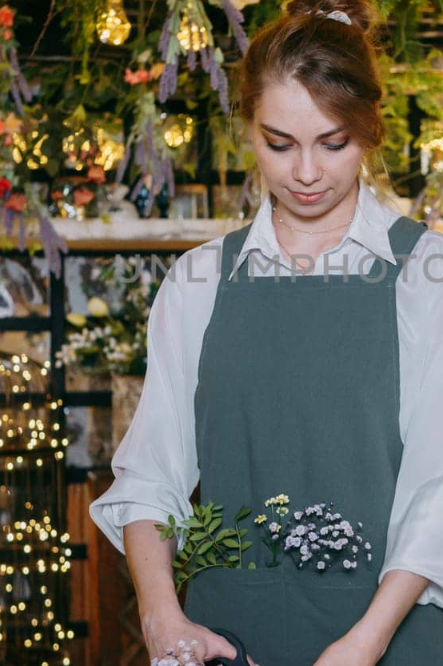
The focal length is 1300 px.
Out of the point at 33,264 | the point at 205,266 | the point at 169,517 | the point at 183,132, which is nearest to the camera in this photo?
the point at 169,517

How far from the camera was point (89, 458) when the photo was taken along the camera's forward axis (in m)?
4.87

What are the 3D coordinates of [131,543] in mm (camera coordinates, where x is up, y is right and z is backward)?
(-281, -120, -1773)

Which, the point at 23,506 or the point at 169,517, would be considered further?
the point at 23,506

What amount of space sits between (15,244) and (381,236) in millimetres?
2587

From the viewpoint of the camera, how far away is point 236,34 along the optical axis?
2636 millimetres

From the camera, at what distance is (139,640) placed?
426cm

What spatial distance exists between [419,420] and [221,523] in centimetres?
30

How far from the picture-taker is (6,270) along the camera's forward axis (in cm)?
483

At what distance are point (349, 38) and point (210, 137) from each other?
280cm

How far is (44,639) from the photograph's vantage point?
4117 millimetres

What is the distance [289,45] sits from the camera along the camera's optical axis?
179cm

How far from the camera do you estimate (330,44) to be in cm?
180

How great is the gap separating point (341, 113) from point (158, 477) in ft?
1.85

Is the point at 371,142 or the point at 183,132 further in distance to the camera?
the point at 183,132

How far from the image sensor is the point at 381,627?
60.9 inches

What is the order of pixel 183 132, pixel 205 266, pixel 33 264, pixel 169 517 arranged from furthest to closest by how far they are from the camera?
pixel 33 264
pixel 183 132
pixel 205 266
pixel 169 517

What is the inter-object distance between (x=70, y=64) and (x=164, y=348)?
2.45m

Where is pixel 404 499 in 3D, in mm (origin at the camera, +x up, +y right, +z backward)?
(-218, 240, -1713)

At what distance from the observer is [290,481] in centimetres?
183

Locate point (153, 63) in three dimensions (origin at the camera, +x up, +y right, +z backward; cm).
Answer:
(80, -20, -386)

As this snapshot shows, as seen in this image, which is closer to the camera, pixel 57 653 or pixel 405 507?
pixel 405 507
